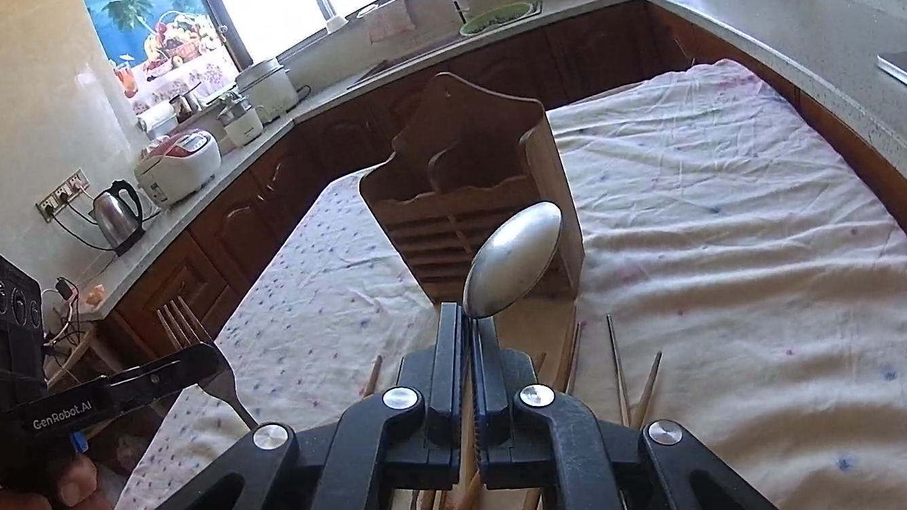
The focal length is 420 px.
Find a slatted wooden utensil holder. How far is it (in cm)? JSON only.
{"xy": [475, 155], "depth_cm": 33.1}
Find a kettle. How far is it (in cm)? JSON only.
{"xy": [116, 219], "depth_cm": 110.2}
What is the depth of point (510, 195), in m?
0.284
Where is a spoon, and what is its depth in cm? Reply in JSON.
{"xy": [513, 260], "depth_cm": 11.2}
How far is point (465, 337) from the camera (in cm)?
11.3
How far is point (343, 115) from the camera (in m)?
1.585
